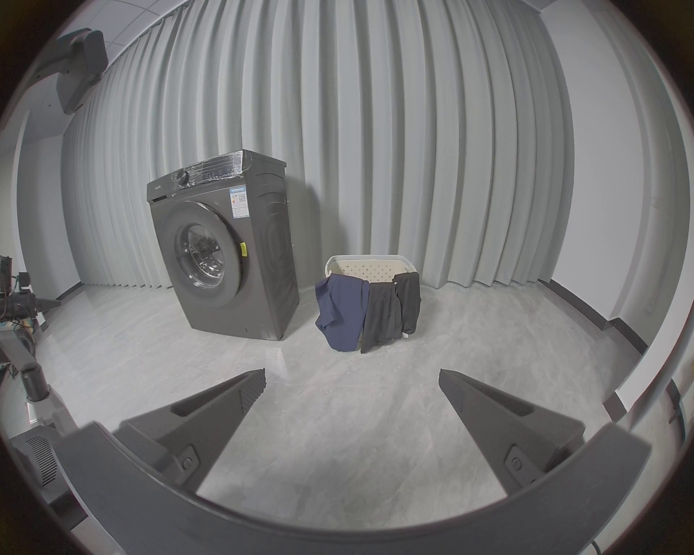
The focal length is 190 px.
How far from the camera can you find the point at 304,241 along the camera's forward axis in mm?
1226

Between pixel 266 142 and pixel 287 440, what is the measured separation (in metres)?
1.464

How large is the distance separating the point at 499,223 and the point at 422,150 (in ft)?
2.475

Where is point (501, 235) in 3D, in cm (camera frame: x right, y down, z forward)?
(110.6, -30.3, 110.9)

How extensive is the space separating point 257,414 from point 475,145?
179.0 centimetres

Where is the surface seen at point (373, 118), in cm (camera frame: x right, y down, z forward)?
(15.1, -93.4, 89.7)

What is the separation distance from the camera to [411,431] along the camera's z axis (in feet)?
1.595

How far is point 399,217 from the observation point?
115.1cm

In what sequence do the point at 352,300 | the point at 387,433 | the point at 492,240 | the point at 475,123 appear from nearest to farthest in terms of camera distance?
the point at 387,433
the point at 352,300
the point at 475,123
the point at 492,240

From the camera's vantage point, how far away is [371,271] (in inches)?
38.54

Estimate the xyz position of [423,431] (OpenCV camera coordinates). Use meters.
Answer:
(0.246, 0.501, 0.481)

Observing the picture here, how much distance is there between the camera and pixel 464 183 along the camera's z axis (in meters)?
1.053

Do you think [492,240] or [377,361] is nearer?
[377,361]

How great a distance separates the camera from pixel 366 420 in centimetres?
53.8

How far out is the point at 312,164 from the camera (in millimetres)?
994

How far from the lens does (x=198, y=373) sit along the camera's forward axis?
26.04 inches

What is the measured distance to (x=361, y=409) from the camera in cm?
57.5

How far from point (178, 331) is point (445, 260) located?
5.957 ft

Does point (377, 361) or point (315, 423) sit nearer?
point (315, 423)

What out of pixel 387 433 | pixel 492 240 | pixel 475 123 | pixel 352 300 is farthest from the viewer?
pixel 492 240

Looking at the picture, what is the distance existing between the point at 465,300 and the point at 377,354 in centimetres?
79.1

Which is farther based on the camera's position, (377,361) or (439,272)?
(439,272)

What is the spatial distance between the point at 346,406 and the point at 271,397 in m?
0.282
